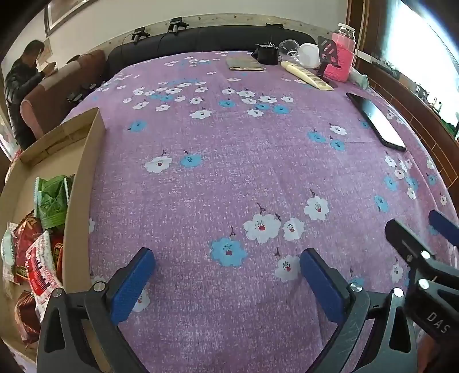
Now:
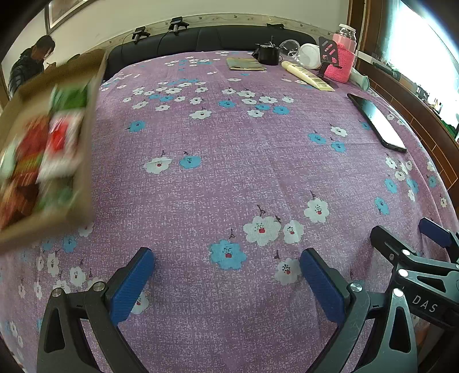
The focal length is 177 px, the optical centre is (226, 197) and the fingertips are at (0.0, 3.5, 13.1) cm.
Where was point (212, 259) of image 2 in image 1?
[212, 257]
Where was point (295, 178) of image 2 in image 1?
[295, 177]
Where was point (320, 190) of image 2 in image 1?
[319, 188]
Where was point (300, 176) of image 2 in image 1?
[300, 174]
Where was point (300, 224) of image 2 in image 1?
[300, 221]
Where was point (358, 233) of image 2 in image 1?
[357, 230]
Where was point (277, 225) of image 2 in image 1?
[277, 223]
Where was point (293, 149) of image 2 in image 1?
[293, 148]
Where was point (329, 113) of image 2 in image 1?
[329, 112]
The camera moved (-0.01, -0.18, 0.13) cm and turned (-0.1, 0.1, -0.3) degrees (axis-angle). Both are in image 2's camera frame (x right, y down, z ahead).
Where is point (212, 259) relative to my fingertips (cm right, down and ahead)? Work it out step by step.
Same point in image 1: (212, 257)
Lens distortion: small
Without the rotation = (212, 257) rotated by (0.1, -0.1, 0.3) degrees = (211, 257)
Parallax in y = 257 − 259 = -2 px, too small to triangulate
Depth by eye ≈ 11.0 cm
Right of the camera = (x − centre x) × depth / focal length = (212 − 226) × 11.0 / 177 = -0.9 cm
Down from the camera = (y − centre y) × depth / focal length = (259 − 197) × 11.0 / 177 = 3.9 cm
From the fingertips = (right, down, depth) − fingertips = (-0.9, 3.9, 11.0) − (0.0, 3.5, 13.1) = (-0.9, 0.4, -2.1) cm
Between the fingers? yes
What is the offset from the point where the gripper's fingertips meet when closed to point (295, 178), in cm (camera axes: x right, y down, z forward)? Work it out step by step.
Same point in image 1: (295, 177)
Lens distortion: small
Without the rotation = (295, 177) rotated by (0.1, -0.1, 0.3) degrees = (295, 177)
Parallax in y = 177 − 178 = -1 px, too small to triangulate
Depth by eye ≈ 14.7 cm
Right of the camera ≈ 6.1 cm
Down from the camera ≈ -1.7 cm
From the fingertips = (right, down, depth) − fingertips = (6.1, -1.7, 14.7) − (0.0, 3.5, 13.1) = (6.1, -5.2, 1.6) cm
Between the fingers? no
